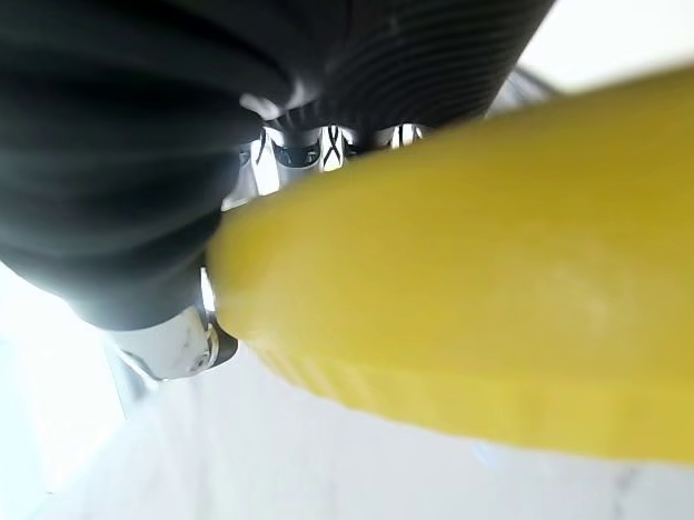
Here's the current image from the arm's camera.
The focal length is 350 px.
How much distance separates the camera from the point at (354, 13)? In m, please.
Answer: Around 0.056 meters.
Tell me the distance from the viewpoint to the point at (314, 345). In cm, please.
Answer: Estimated at 7.4 centimeters.
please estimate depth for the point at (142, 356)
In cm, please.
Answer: Around 9.0 centimeters.
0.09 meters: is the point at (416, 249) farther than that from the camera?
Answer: No.
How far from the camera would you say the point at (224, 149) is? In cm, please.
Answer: Around 6.1 centimeters.
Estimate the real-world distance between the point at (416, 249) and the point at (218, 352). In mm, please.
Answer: The distance is about 79 millimeters.
